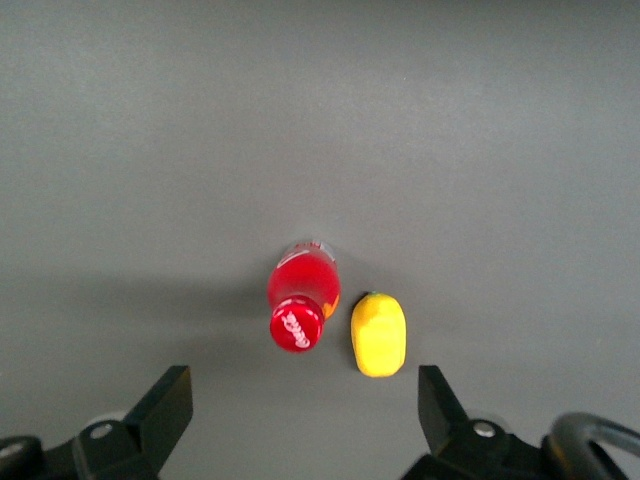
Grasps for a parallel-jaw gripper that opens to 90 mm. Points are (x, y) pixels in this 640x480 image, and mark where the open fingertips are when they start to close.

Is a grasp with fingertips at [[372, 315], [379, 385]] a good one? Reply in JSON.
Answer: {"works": false, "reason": "finger_hits_object"}

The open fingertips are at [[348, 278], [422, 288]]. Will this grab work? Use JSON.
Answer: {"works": false, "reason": "slips"}

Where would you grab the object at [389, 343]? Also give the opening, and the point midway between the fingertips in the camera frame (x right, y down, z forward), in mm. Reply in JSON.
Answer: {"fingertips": [[340, 330], [411, 328]], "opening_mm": 68, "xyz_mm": [49, 85, 368]}

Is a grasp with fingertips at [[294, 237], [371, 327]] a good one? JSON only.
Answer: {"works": false, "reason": "slips"}

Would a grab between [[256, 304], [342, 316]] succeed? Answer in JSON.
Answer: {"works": true}

